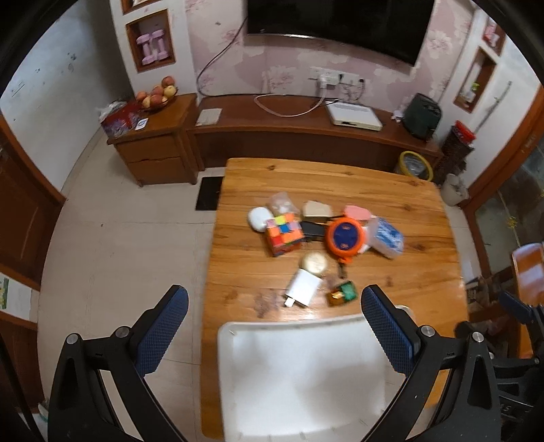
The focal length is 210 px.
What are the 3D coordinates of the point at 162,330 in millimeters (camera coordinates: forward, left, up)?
(78, 51, -47)

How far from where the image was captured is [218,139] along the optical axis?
43.22 inches

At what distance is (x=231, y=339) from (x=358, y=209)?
1.198ft

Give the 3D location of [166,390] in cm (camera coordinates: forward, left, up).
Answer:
(70.6, 53.4, -81.8)

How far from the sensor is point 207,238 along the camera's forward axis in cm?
109.2

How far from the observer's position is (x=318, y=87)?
3.685 feet

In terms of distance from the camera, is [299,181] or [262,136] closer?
[299,181]

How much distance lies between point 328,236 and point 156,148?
1.034m

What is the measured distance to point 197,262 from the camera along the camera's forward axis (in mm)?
1030

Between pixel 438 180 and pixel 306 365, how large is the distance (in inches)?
68.60

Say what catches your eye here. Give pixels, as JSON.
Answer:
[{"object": "clear plastic box", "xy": [388, 236]}]

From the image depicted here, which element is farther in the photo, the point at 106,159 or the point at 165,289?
the point at 106,159

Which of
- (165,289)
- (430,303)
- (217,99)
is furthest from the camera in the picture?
(217,99)

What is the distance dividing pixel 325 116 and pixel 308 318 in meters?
1.136

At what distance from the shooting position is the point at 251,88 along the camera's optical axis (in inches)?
44.98

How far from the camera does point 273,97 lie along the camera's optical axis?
3.829ft

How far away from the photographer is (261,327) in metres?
0.312

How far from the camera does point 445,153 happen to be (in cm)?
108.1
